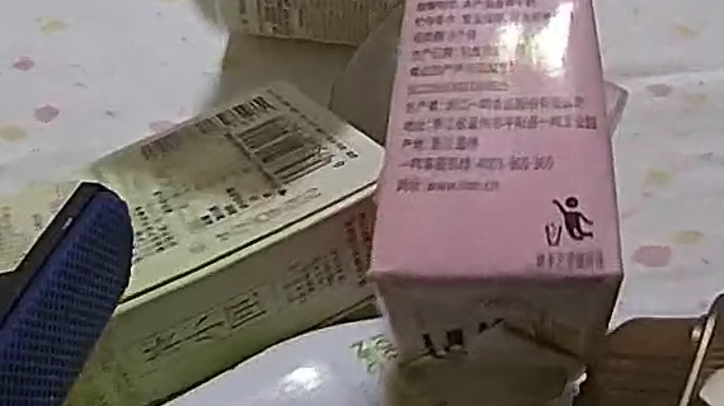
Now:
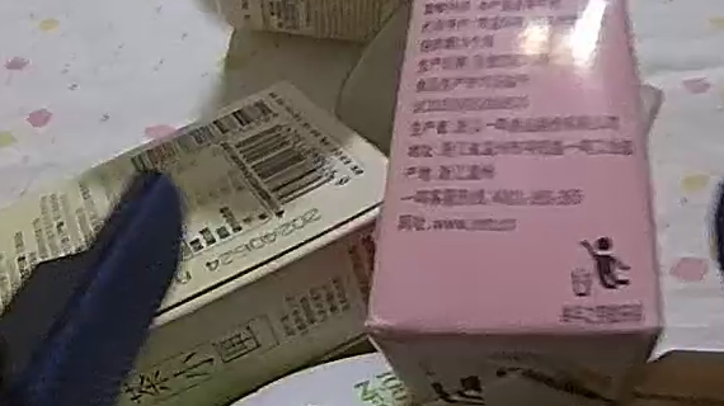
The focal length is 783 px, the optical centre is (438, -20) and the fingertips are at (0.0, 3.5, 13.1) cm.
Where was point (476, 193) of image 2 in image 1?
[463, 161]
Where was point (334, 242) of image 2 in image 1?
[333, 216]
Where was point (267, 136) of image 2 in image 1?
[268, 126]
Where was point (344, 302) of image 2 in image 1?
[340, 272]
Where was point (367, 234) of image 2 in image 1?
[363, 206]
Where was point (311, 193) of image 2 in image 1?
[311, 175]
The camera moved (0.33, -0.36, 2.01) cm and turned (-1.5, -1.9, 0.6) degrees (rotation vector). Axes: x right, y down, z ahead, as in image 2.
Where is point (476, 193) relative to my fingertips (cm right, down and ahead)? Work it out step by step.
Same point in image 1: (463, 161)
Lens distortion: small
Without the rotation = (463, 161) rotated by (1.5, 1.9, -0.6) degrees = (491, 139)
Shift in y = 139 - 193 = -54 px
Pixels from centre = 139 - (-20) = 159 px
Depth = (focal length * move down - pixels from centre * move ahead) / shift = (783 * (-0.36) - 159 * 2.01) / (-54) = (-281.88 - 319.59) / (-54) = -601.47 / (-54) = 11.1 cm
Right of the camera = (x - centre x) * depth / focal length = (476 - 438) * 11.1 / 783 = 0.5 cm
Down from the camera = (y - centre y) * depth / focal length = (193 - (-20)) * 11.1 / 783 = 3.0 cm
Offset = (right, down, depth) - fingertips = (0.5, 3.0, 11.1) - (0.0, 3.5, 13.1) = (0.5, -0.5, -2.0) cm
Would closing now pinch that exact spot? yes
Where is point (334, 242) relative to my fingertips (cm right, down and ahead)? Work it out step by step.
Same point in image 1: (333, 216)
Lens distortion: small
Without the rotation = (333, 216) rotated by (1.5, 1.9, -0.6) degrees = (362, 194)
Shift in y = 194 - 242 = -48 px
Pixels from centre = 194 - (-20) = 214 px
Depth = (focal length * move down - pixels from centre * move ahead) / shift = (783 * (-0.36) - 214 * 2.01) / (-48) = (-281.88 - 430.14) / (-48) = -712.02 / (-48) = 14.8 cm
Right of the camera ≈ -2.1 cm
Down from the camera ≈ 5.2 cm
Offset = (right, down, depth) - fingertips = (-2.1, 5.2, 14.8) - (0.0, 3.5, 13.1) = (-2.1, 1.7, 1.7) cm
Would closing now pinch that exact spot? no
